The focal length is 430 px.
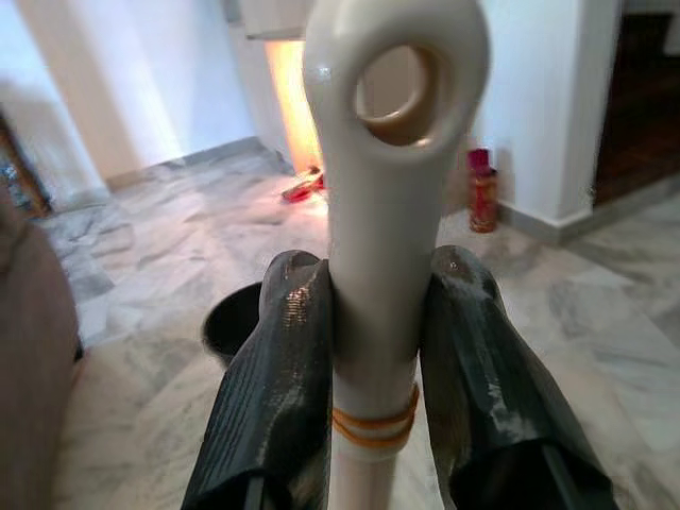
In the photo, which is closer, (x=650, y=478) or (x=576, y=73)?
(x=650, y=478)

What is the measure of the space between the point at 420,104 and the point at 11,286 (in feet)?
3.59

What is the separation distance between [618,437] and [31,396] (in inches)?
45.95

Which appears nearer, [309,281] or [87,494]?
[309,281]

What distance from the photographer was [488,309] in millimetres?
71

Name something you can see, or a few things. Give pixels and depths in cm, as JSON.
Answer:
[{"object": "broom handle", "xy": [375, 266], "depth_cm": 7.6}]

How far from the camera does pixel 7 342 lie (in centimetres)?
82.9

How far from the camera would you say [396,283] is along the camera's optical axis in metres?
0.08

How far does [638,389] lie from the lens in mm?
909

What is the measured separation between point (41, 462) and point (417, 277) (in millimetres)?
1043

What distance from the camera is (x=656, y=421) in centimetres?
86.4

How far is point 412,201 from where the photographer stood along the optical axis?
0.225ft

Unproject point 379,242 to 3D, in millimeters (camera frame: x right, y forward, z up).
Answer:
(6, 73, 2)

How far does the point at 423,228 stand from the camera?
7.3cm

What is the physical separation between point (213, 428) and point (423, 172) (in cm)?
4.8

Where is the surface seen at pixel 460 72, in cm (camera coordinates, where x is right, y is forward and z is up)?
(1.7, 6.2, 2.6)

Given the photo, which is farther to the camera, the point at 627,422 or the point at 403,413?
the point at 627,422

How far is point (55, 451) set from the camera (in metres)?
0.90
